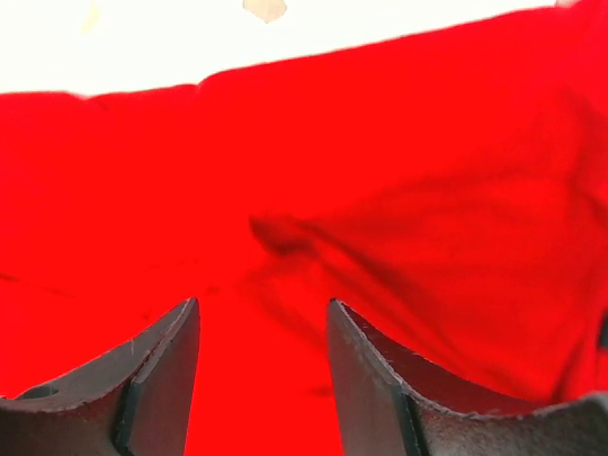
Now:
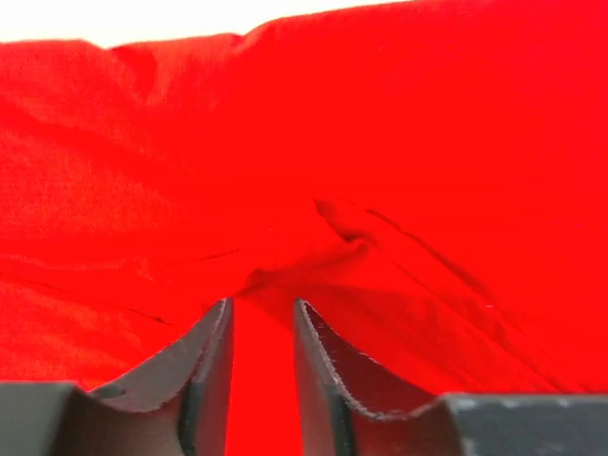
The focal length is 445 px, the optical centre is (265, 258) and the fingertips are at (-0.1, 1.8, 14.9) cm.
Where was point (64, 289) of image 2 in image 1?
[52, 290]
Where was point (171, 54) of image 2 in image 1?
[135, 102]
